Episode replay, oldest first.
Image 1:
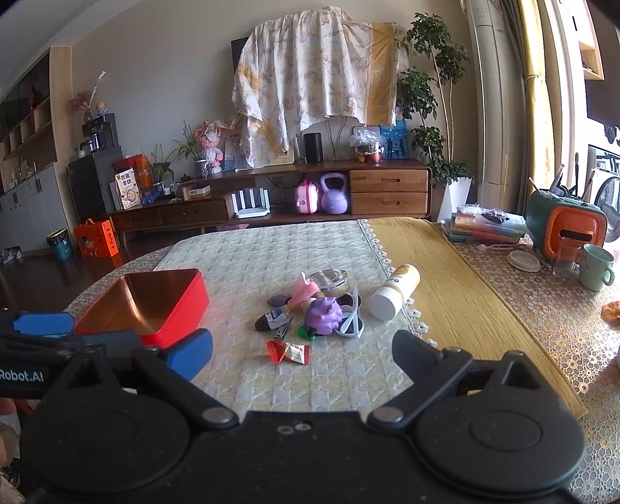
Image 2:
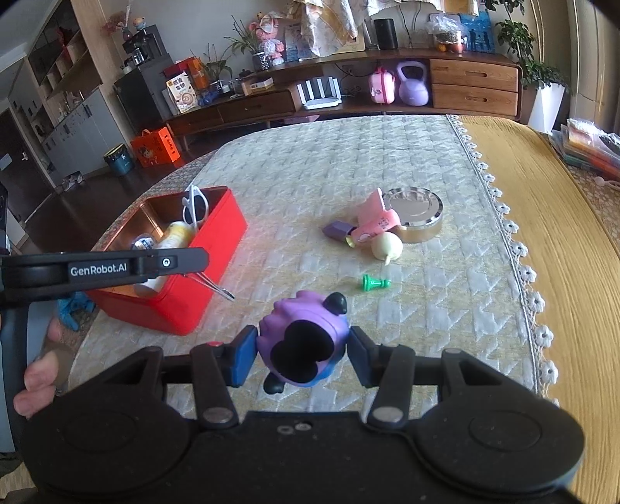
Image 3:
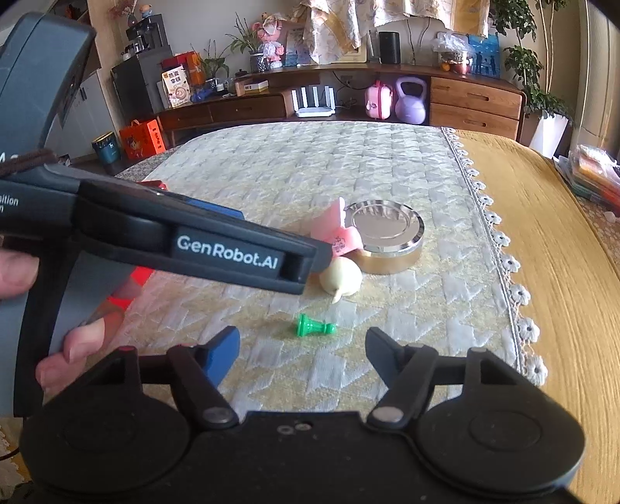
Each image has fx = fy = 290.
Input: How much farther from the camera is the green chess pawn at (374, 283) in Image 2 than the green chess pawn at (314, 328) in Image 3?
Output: 72 mm
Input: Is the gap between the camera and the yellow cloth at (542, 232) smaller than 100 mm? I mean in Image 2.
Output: nope
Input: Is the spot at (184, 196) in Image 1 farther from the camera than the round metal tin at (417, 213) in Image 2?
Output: yep
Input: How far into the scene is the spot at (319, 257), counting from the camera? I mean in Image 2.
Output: 312 mm
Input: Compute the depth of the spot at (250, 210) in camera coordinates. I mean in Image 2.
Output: 412 mm
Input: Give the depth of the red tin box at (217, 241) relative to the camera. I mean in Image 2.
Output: 323 mm
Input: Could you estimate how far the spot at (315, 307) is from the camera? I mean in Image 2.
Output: 132 mm
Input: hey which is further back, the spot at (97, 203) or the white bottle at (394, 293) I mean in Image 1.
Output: the spot at (97, 203)
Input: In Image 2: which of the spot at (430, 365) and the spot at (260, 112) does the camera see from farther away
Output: the spot at (260, 112)
